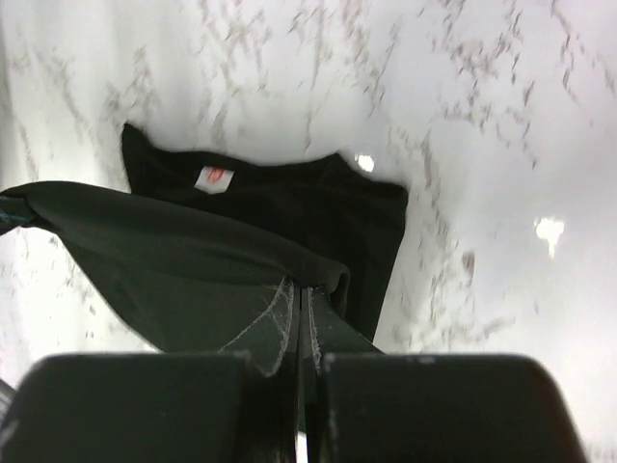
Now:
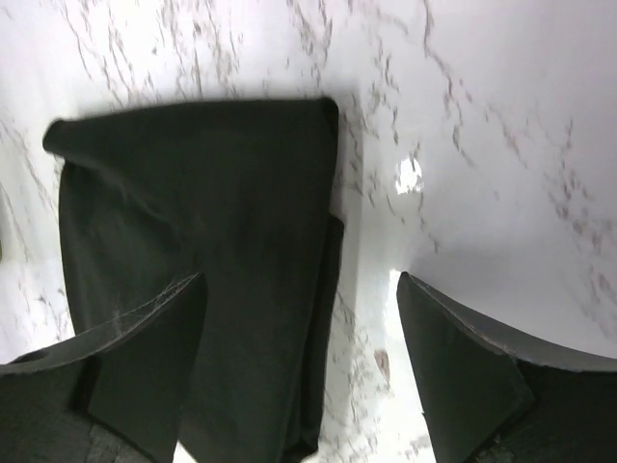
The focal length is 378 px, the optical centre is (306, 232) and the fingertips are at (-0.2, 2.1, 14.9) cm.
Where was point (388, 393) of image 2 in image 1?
[469, 289]
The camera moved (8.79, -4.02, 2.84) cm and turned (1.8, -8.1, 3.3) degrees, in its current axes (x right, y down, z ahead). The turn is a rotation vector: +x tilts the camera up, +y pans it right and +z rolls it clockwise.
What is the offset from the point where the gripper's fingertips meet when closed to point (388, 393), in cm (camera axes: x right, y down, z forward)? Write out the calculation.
In image 1: (469, 289)
Lens distortion: small
Without the rotation = (469, 289) rotated by (-1.8, 8.1, -3.3) degrees = (542, 294)
Shift in x = 542 - 388 = 154 px
Pixels from centre = 542 - 306 = 236 px
Depth = (focal length * move right - pixels from centre * move ahead) / shift = (378 * 8.79 - 236 * 2.84) / 154 = (3322.62 - 670.24) / 154 = 2652.38 / 154 = 17.2 cm
Right of the camera = (x - centre x) * depth / focal length = (388 - 306) * 17.2 / 378 = 3.7 cm
Down from the camera = (y - centre y) * depth / focal length = (393 - 232) * 17.2 / 378 = 7.3 cm
Offset = (right, down, depth) - fingertips = (3.7, 7.3, 17.2) - (-0.2, 2.1, 14.9) = (3.9, 5.2, 2.3) cm
Is that point where the fingertips would close? no
